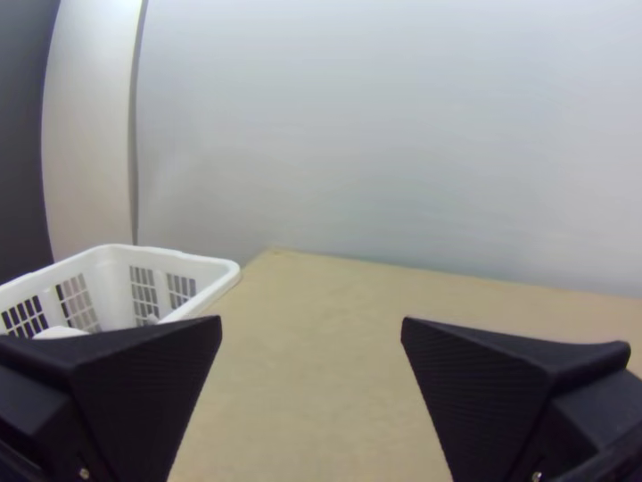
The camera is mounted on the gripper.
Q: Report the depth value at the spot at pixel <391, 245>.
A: 0.571 m.
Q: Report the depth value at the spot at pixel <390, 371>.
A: 0.251 m.
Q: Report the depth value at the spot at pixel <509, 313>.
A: 0.344 m.
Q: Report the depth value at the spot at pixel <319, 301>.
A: 0.359 m.
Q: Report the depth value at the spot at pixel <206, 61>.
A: 0.528 m.
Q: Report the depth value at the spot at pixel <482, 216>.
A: 0.523 m.
